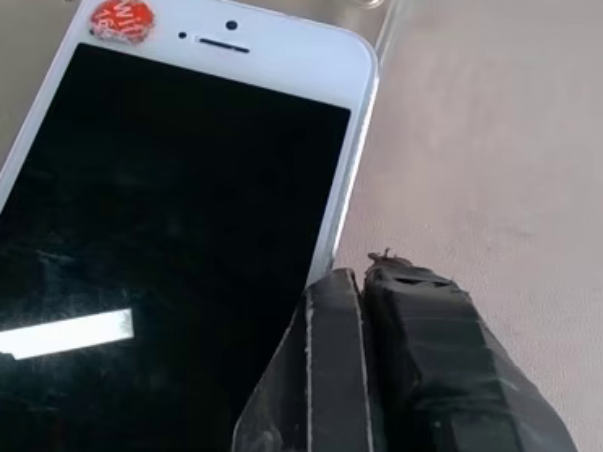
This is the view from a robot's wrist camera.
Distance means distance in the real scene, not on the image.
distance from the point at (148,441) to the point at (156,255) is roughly 1 in
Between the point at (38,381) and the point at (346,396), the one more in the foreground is the point at (346,396).
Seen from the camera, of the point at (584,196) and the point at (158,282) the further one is the point at (584,196).
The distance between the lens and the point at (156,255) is 4 in.
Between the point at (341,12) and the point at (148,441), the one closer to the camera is the point at (148,441).
